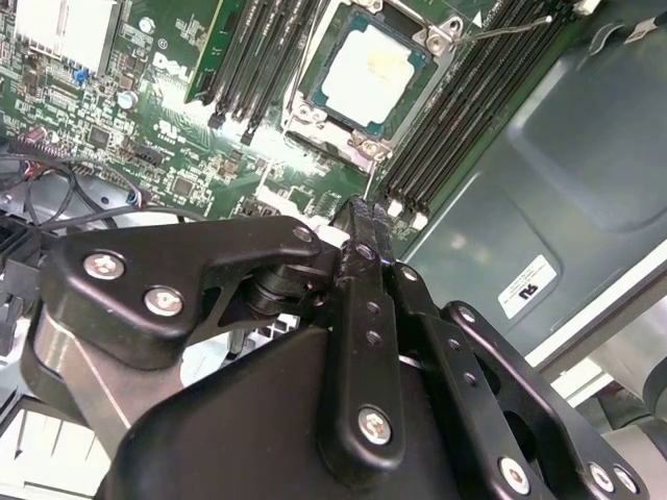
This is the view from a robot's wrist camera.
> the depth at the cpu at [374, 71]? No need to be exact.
23cm
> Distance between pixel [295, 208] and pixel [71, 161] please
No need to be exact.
15cm
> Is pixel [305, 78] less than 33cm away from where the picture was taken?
Yep
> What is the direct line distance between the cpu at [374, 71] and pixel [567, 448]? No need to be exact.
21cm
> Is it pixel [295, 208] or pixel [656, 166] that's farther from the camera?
Pixel [295, 208]
